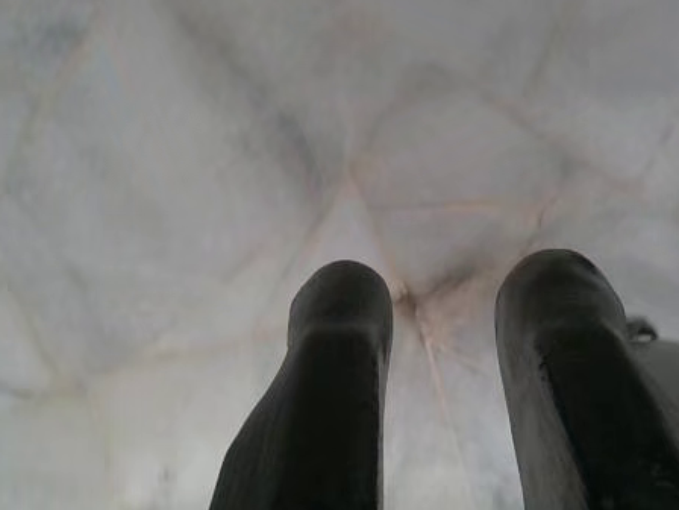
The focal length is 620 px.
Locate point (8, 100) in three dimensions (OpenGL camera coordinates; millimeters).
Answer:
(-333, 155, -659)

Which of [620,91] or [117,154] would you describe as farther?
[117,154]

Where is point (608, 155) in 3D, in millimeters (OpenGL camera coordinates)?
(261, 97, -578)

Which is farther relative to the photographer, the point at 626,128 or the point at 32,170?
the point at 32,170

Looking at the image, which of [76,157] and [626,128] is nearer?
[626,128]

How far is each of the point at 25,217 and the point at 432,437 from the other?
474 millimetres

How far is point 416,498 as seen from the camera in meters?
0.630

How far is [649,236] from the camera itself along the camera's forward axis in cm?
57.6

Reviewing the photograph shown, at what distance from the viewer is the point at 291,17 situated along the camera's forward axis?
61.3cm

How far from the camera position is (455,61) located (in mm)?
593

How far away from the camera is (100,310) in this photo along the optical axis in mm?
659

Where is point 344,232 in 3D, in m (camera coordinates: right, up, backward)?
(0.006, 0.021, -0.617)

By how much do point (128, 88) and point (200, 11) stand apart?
10.6 cm

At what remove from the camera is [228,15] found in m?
0.622

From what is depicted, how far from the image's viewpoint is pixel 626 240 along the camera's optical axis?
58.0cm

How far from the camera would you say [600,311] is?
0.078 meters

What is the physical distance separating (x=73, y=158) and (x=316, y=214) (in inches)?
9.97

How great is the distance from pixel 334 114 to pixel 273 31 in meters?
0.101

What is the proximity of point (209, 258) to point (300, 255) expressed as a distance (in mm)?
93

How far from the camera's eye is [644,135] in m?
0.573

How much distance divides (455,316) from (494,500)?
19.7 cm
